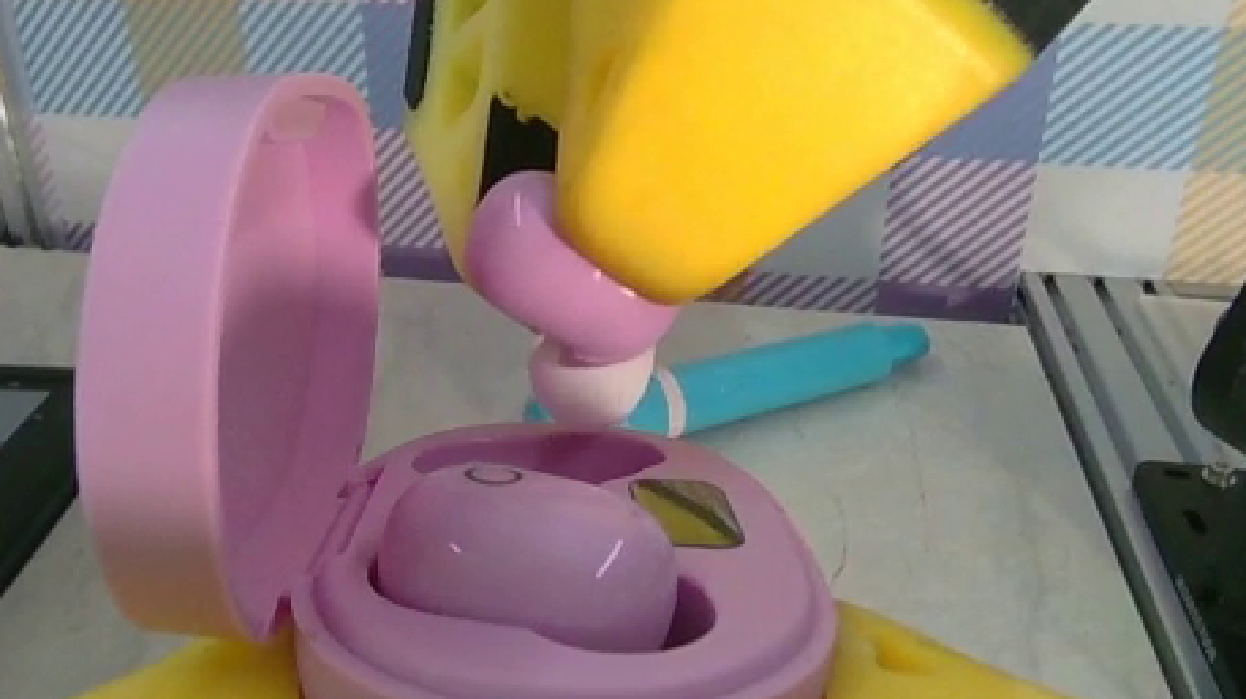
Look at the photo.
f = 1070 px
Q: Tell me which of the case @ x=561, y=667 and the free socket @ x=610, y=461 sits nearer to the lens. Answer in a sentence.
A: The case @ x=561, y=667 and the free socket @ x=610, y=461 differ in depth, and the closer of them is the case.
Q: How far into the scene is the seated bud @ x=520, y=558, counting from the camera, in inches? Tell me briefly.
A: The seated bud @ x=520, y=558 is at a depth of 2.7 in.
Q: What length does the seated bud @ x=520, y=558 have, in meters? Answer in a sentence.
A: In real life, the seated bud @ x=520, y=558 is about 0.020 m long.
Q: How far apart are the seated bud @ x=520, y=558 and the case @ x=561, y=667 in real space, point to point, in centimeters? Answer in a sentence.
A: The estimated distance from the case @ x=561, y=667 to the seated bud @ x=520, y=558 is 0.9 cm.
